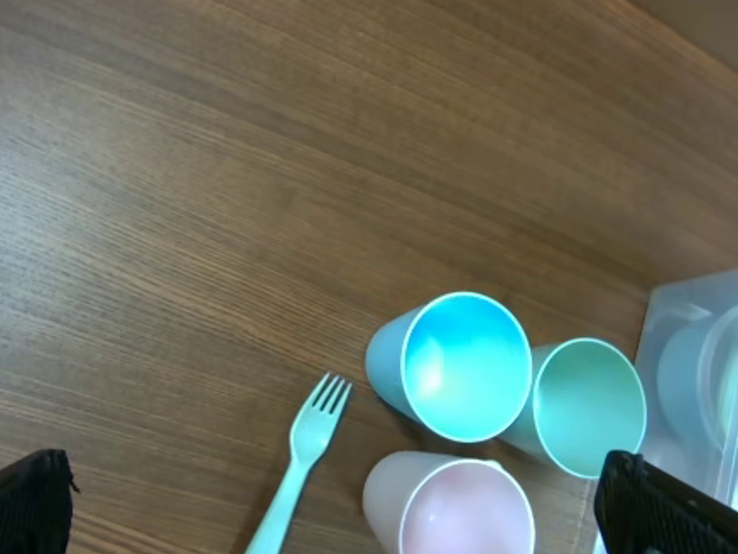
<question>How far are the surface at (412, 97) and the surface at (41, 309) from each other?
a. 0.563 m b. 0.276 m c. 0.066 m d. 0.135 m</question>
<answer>b</answer>
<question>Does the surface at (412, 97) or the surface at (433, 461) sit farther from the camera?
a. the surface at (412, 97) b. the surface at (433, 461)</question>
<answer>a</answer>
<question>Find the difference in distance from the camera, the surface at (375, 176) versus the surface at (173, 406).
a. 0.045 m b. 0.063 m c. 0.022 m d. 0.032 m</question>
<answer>b</answer>
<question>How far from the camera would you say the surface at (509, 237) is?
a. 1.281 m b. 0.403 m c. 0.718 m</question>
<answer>b</answer>
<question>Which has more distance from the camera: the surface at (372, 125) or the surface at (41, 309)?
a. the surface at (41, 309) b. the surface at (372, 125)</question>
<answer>b</answer>
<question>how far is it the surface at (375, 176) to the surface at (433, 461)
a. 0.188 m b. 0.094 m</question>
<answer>a</answer>
